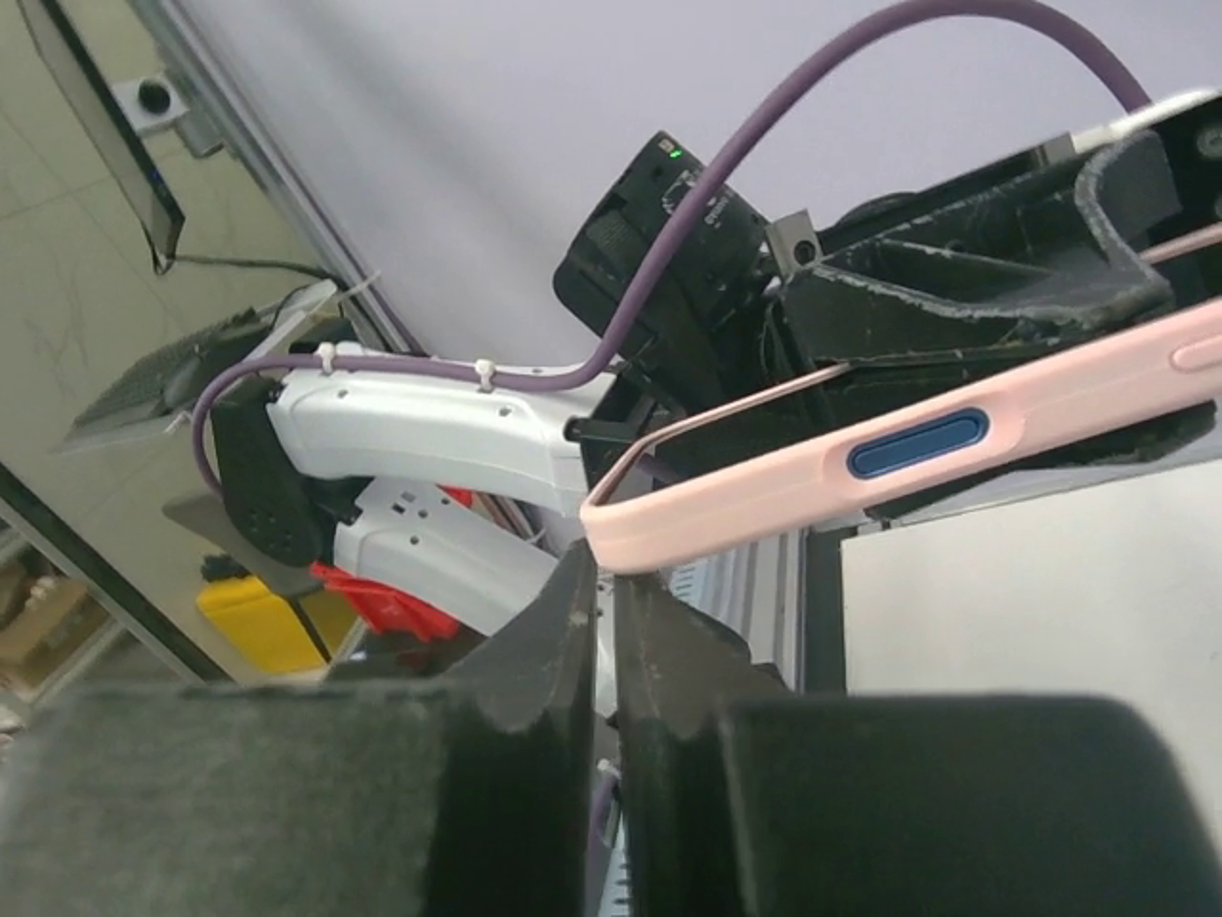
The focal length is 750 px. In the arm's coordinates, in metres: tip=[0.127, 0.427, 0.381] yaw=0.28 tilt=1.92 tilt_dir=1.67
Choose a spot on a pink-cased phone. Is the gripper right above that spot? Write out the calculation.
Pink-cased phone: pixel (1159, 367)
Spot straight below the gripper: below the picture
Gap right in the picture ≈ 0.087 m
Gap up in the picture ≈ -0.035 m (measured parallel to the ground, though from here the point appears above the landing spot)
Picture right, in the arm's axes = (cos(yaw), sin(yaw)) = (cos(0.28), sin(0.28)) = (0.961, 0.276)
Picture up, in the arm's axes = (-sin(yaw), cos(yaw)) = (-0.276, 0.961)
Move = gap right * picture right + gap up * picture up = 0.087 * (0.961, 0.276) + (-0.035) * (-0.276, 0.961) = (0.093, -0.010) m
Goal = tip + move = (0.127, 0.427) + (0.093, -0.010) = (0.220, 0.417) m
Distance to move = sqrt(0.093^2 + (-0.010)^2) = 0.094 m
Lined up (within 0.02 m)? 0.094 >= 0.02, so no
